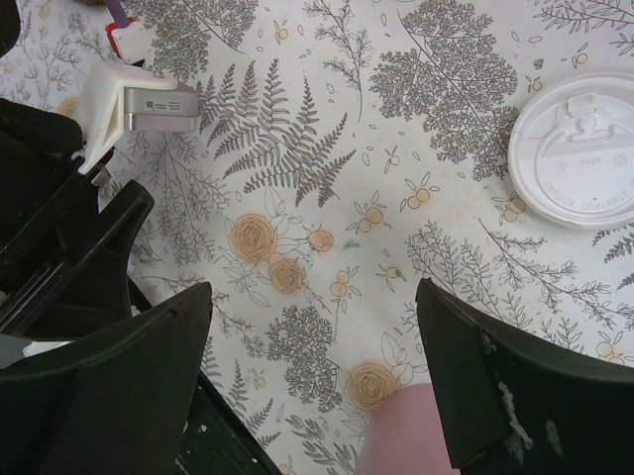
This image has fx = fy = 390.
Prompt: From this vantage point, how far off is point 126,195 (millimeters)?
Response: roughly 207 millimeters

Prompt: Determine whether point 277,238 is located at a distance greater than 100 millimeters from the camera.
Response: yes

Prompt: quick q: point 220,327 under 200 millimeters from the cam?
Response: no

